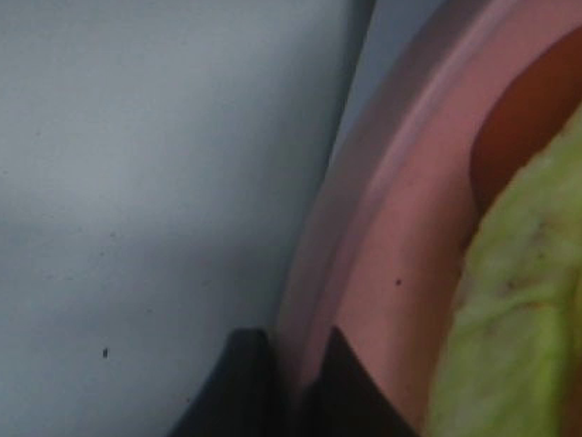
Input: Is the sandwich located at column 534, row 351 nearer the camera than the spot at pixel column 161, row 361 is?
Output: yes
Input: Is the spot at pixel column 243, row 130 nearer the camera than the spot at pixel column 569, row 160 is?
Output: no
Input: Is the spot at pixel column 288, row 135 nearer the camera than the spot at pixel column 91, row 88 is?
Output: no
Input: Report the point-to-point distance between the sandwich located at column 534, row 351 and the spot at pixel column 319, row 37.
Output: approximately 12.6 cm
